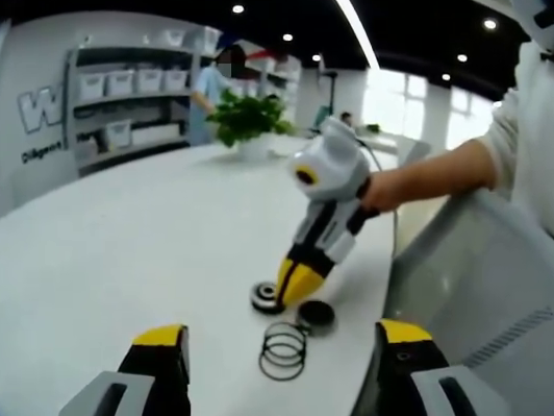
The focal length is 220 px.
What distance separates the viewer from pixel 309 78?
14.638 ft

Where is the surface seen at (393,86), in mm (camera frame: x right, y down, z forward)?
(2430, -2624, 3695)

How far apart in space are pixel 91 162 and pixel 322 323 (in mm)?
2272

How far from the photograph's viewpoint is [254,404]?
0.132m

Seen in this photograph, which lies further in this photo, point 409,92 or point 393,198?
point 409,92

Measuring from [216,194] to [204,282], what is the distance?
1.077 feet

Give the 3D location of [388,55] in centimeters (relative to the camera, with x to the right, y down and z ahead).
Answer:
(228.0, -318.8, 332.8)

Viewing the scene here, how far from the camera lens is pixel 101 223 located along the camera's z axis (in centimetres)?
38.6

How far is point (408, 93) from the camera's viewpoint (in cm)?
357.7

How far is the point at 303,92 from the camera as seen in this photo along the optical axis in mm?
4619

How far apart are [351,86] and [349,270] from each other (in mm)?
4951

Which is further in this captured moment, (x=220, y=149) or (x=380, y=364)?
(x=220, y=149)

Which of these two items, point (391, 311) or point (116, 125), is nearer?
point (391, 311)

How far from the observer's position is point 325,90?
4.039 m

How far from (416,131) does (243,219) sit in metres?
4.683

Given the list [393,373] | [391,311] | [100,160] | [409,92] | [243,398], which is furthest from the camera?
[409,92]

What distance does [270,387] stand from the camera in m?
0.149

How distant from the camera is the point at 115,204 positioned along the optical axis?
480 millimetres

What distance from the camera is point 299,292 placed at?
0.700 feet

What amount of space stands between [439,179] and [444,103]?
494.8cm

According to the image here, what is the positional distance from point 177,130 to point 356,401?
9.565 ft

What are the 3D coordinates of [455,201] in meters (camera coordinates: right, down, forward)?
(0.271, -0.015, 0.255)

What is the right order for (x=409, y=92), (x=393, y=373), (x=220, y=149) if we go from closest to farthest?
(x=393, y=373), (x=220, y=149), (x=409, y=92)
